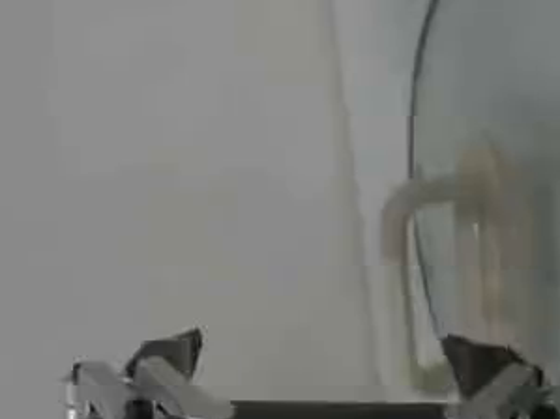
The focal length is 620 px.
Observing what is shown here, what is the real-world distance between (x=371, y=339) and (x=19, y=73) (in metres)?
0.399

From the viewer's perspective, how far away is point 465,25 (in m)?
0.301

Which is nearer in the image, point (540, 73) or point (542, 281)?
point (540, 73)

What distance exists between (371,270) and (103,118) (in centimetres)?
27.7

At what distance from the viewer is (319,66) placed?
547mm

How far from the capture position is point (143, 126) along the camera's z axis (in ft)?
1.751

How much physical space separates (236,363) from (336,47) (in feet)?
1.005

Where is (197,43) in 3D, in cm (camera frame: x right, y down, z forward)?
(-7.0, -14.3, 52.8)

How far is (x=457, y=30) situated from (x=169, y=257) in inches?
13.42

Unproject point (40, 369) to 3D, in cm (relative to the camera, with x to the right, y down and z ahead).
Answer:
(-21.3, 14.2, 55.8)

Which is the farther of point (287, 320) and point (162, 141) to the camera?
point (287, 320)

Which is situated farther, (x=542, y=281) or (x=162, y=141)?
(x=162, y=141)

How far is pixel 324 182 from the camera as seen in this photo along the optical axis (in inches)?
22.44

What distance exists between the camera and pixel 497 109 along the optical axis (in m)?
0.289

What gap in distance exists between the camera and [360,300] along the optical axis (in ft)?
1.961

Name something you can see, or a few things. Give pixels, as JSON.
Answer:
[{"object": "cream handle", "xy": [399, 244]}]

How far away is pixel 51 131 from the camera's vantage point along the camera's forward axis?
0.521 metres

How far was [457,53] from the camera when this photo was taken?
0.315 meters
